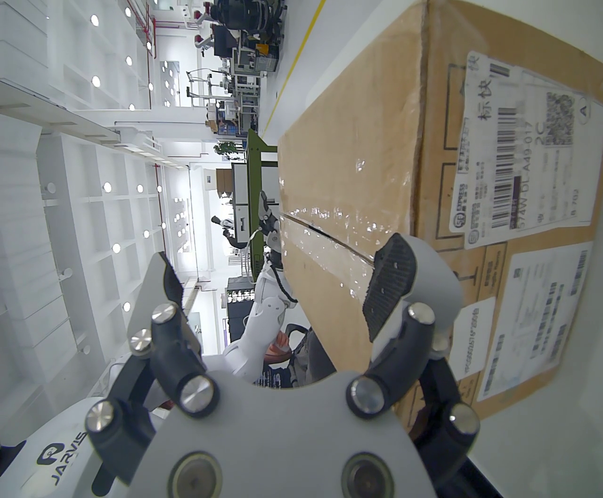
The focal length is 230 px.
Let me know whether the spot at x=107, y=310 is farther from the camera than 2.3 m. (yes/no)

yes

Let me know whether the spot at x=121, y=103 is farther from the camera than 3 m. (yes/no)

yes

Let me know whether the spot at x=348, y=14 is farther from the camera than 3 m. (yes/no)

no

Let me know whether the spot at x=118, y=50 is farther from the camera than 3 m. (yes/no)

yes

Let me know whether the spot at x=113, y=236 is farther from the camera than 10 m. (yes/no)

no

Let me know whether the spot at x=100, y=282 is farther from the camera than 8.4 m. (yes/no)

no

